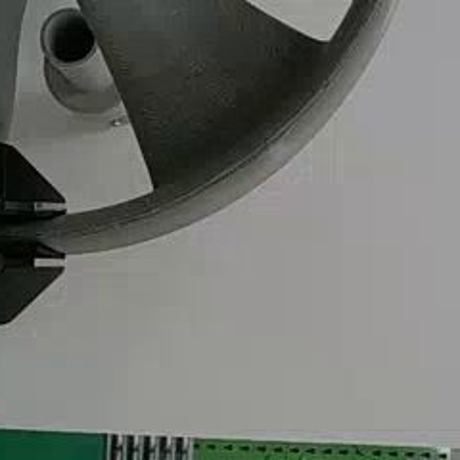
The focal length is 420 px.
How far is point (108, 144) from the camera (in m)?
0.367
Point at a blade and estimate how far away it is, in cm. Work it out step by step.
Pixel: (209, 62)
Edges: (124, 95), (288, 27)
Apparent span = √((288 − 124)² + (95 − 27)²) = 178 px
Real span ≈ 6.8 cm
Distance from the camera = focal length × real span ÷ apparent span = 420 × 6.8 ÷ 178 = 16.0 cm
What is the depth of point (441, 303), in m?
0.369
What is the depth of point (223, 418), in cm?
36.3
